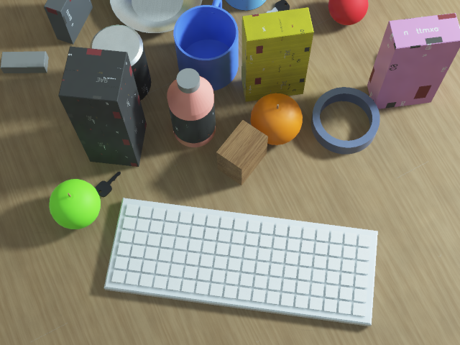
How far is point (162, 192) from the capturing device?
1049 mm

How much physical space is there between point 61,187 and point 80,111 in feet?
0.427

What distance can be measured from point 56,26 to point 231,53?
277 mm

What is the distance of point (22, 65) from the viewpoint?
1108 mm

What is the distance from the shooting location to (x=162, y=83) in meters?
1.115

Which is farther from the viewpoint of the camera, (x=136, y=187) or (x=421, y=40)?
(x=136, y=187)

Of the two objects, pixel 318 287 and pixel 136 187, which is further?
pixel 136 187

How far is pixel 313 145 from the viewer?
107.4 cm

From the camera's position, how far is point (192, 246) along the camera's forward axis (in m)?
1.002

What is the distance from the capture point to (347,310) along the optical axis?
3.172 feet

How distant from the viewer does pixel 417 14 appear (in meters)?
1.156

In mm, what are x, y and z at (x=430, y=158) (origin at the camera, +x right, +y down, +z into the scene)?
(291, -20, 1064)

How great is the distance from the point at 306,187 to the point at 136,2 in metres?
0.404

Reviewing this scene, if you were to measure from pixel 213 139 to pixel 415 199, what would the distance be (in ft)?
0.991

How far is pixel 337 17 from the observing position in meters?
1.117

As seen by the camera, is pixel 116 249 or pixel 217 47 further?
pixel 217 47

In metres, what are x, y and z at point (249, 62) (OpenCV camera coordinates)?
(0.027, -0.148, 0.996)
